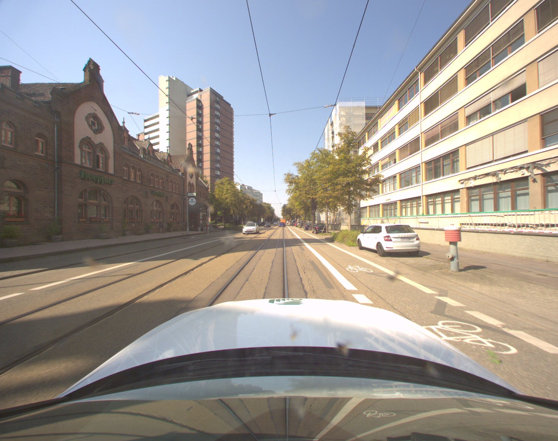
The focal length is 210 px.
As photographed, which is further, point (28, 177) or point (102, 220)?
point (102, 220)

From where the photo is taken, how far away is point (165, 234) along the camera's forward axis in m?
24.0

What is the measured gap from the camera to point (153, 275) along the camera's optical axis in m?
6.11

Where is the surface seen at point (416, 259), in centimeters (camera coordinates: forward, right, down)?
(847, 541, 161)

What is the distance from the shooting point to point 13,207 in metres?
11.9

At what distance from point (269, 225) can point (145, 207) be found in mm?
42030

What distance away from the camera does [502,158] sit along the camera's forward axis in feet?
57.8

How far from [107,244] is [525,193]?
30356mm

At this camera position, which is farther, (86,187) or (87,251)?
(86,187)

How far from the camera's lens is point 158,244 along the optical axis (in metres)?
15.4

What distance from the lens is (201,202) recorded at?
126ft

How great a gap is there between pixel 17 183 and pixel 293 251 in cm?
1639

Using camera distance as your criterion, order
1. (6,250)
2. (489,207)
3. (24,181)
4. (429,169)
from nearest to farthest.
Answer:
(6,250) < (24,181) < (489,207) < (429,169)

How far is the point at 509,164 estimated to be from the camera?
54.2 feet

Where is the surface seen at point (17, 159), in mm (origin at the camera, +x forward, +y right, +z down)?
(11871, -15080, -3339)

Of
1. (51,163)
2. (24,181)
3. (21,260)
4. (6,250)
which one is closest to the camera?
(21,260)

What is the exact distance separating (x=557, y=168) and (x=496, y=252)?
36.7 ft

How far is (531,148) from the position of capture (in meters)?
15.1

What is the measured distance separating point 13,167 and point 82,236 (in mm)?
5345

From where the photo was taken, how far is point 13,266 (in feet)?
25.8

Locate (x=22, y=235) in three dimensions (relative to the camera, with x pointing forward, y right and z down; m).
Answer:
(11.54, -14.42, 0.91)

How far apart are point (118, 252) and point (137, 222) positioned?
38.7 feet

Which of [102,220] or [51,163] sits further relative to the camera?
[102,220]
